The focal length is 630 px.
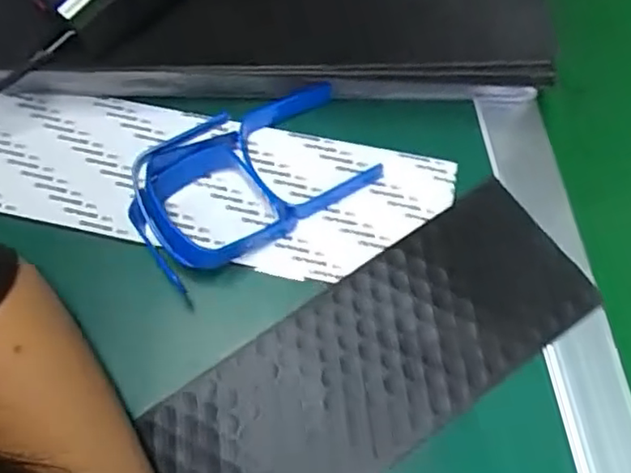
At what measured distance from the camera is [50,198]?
0.40 m

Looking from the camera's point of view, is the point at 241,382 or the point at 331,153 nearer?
the point at 241,382

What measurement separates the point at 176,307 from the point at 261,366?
63 millimetres

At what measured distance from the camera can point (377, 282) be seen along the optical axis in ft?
1.25

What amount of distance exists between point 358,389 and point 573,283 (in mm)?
145

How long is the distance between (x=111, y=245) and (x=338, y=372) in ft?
0.53

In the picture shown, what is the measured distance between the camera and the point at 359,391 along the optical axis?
0.36 meters

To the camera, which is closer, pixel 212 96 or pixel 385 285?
pixel 385 285

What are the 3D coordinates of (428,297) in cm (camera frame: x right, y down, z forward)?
(6.7, 3.7, 38.0)

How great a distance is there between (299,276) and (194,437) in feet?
0.36

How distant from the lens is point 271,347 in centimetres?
37.1

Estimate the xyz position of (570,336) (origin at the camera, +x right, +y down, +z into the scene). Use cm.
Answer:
(15.1, 5.9, 37.8)

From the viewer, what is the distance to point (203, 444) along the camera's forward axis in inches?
13.58

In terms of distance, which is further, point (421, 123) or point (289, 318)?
point (421, 123)

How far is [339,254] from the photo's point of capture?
38.9 cm

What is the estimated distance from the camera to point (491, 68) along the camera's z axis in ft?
1.28

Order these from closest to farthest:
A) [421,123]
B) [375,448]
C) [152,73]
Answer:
[375,448]
[152,73]
[421,123]

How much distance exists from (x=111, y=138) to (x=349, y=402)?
0.23m

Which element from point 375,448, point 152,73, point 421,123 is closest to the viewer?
point 375,448

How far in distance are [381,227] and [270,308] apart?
3.36 inches

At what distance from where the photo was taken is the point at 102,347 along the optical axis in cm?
36.1

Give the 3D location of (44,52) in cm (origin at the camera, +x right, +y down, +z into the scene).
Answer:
(-16.5, -11.2, 37.9)

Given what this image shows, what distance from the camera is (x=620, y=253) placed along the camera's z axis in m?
0.83
